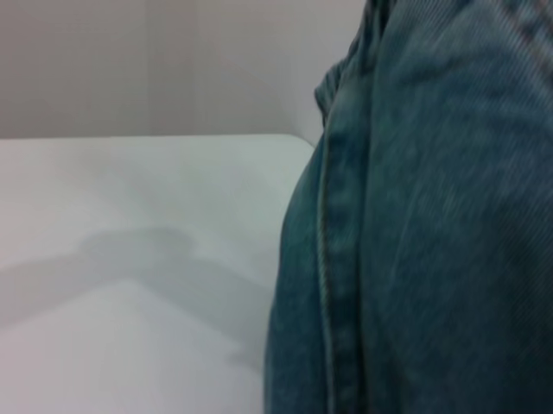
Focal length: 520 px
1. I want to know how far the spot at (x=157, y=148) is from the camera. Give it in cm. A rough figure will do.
59 centimeters.
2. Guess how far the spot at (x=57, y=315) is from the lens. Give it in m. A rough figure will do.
0.34 meters.
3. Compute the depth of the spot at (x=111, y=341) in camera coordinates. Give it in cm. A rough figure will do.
33 centimeters.
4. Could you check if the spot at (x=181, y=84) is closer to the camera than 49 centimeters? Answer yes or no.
No.
